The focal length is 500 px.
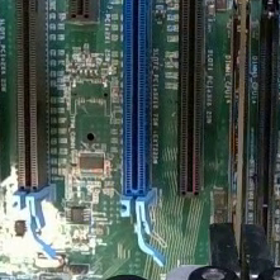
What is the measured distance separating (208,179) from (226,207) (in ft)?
0.042

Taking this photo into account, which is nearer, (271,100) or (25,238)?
(271,100)

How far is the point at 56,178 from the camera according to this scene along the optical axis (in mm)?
202

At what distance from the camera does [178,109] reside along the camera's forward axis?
0.611ft

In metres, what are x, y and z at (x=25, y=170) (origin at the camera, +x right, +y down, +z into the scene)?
(-0.042, 0.011, 0.194)

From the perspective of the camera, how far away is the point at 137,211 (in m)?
0.183

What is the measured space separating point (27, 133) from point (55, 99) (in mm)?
17

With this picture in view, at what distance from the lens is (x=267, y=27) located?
6.81 inches

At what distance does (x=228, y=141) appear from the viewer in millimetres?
187

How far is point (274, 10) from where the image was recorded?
0.166m

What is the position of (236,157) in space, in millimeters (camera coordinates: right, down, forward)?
(36, 7, 184)

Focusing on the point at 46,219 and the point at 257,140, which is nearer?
the point at 257,140

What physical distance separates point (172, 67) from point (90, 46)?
33mm

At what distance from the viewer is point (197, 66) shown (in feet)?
0.590

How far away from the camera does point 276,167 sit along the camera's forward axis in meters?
0.184

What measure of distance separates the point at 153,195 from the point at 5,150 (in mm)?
61
